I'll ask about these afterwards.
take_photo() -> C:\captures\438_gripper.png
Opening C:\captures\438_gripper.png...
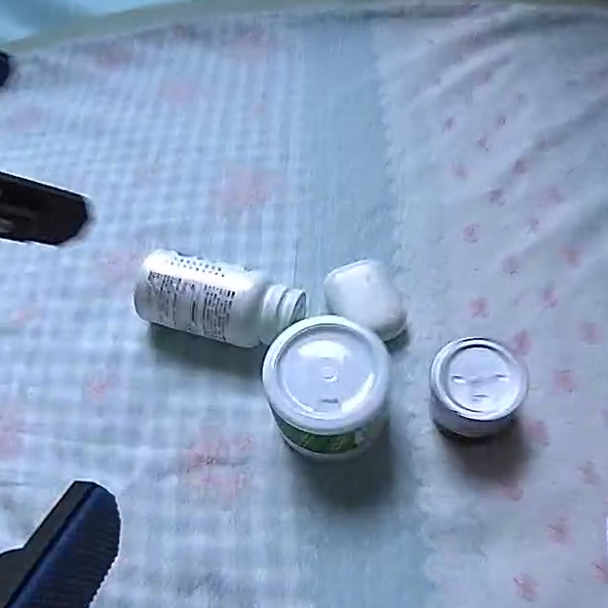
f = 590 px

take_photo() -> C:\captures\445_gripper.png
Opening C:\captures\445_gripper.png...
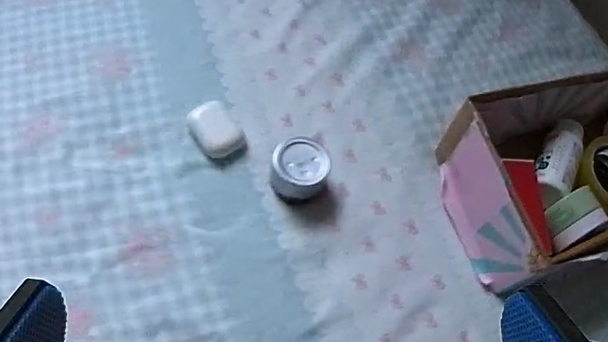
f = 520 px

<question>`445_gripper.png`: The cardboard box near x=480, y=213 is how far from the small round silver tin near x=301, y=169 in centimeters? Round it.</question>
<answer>18 cm</answer>
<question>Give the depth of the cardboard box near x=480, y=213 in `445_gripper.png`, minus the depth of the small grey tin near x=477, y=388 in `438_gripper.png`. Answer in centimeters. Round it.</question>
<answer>15 cm</answer>
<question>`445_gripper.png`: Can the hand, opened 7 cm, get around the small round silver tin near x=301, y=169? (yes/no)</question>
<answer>yes</answer>
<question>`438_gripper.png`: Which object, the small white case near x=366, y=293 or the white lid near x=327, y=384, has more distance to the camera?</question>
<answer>the small white case</answer>
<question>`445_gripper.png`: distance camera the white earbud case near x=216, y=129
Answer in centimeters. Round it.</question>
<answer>51 cm</answer>
